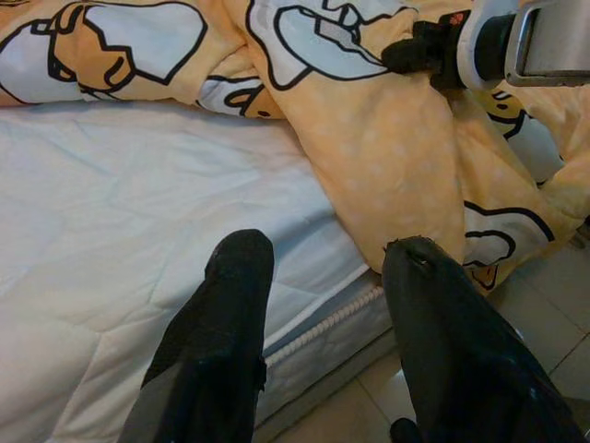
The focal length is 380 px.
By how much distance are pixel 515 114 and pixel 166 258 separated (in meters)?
0.35

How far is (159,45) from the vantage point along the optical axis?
0.35 metres

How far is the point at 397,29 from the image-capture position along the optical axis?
355 mm

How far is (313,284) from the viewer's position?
338 millimetres

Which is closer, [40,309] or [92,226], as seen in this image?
[40,309]

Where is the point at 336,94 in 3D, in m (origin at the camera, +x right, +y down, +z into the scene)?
(0.034, -0.112, 0.332)

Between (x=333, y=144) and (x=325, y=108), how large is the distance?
0.03m

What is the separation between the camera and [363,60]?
1.138ft

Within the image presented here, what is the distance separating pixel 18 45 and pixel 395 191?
0.36 meters

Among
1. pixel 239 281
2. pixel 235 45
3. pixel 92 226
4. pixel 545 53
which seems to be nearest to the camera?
pixel 239 281

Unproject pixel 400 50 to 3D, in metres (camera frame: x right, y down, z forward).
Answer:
(0.088, -0.149, 0.325)

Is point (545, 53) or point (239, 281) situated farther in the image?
point (545, 53)

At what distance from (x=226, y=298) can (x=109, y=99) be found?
37.7 cm

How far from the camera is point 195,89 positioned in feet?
1.15

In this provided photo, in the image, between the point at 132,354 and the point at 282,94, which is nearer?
the point at 132,354

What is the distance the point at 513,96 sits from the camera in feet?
1.26

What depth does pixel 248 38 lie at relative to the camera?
1.207 feet

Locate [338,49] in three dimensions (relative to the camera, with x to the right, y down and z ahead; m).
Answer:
(0.038, -0.163, 0.356)

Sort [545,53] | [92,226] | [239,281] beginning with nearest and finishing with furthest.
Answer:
[239,281], [545,53], [92,226]

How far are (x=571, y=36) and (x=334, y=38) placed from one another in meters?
0.20

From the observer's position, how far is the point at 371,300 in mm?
400

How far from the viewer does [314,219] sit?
1.052 ft

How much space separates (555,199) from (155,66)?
0.41 metres
